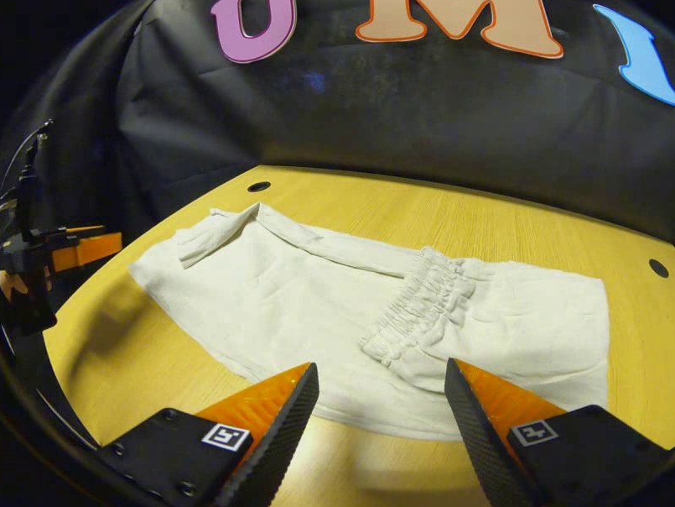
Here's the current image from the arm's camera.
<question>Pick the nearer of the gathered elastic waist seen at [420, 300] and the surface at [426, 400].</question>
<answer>the surface at [426, 400]</answer>
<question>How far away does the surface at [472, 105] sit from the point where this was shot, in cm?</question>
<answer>about 36.4cm</answer>
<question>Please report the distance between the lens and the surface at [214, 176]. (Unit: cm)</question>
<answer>about 83.1cm</answer>
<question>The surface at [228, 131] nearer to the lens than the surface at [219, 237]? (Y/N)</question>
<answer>N</answer>
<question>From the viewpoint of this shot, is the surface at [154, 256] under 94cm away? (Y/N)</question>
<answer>Y</answer>
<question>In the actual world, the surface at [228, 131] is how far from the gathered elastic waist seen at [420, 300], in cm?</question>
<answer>about 71.7cm</answer>
